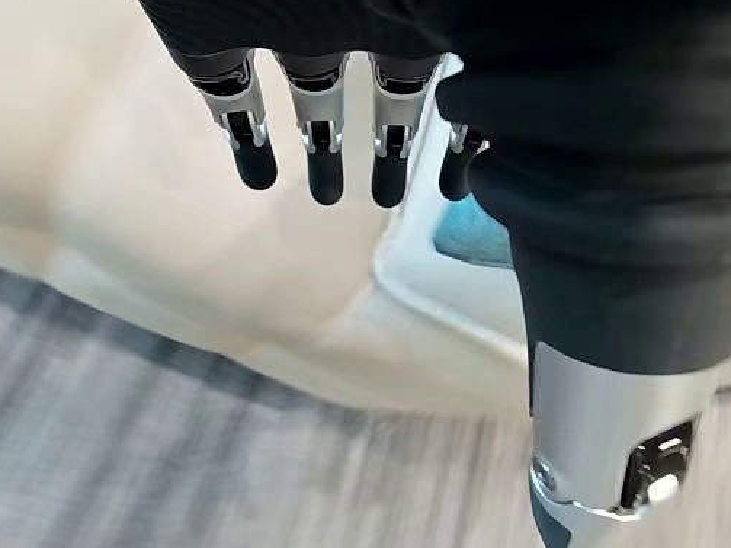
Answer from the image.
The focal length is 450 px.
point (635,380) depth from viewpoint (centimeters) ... 6
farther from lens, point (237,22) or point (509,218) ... point (237,22)
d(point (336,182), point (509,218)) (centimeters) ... 13
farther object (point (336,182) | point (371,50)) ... point (336,182)
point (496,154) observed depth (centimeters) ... 6
